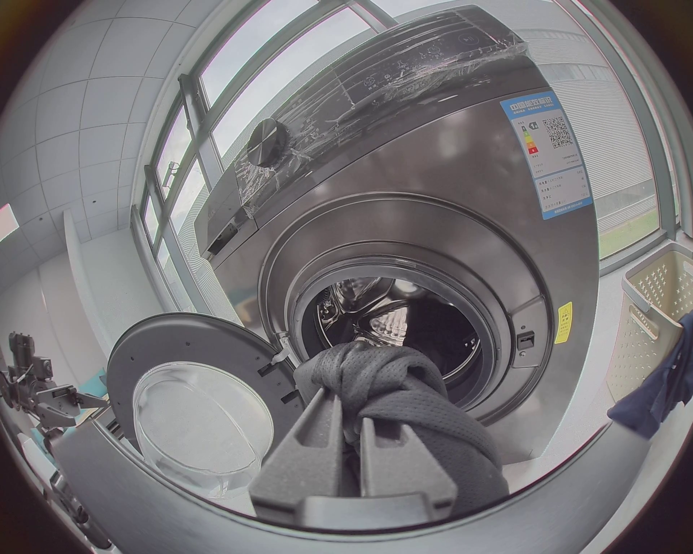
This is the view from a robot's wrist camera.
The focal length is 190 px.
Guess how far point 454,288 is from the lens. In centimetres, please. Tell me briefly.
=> About 18 centimeters from the camera.
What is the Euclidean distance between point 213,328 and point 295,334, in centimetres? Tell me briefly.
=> Best guess: 15 centimeters.
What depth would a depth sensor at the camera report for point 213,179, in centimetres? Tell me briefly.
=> Around 114 centimeters.
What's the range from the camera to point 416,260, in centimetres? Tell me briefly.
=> 19 centimeters or so.
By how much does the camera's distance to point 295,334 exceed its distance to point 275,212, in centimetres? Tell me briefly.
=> Looks like 9 centimeters.
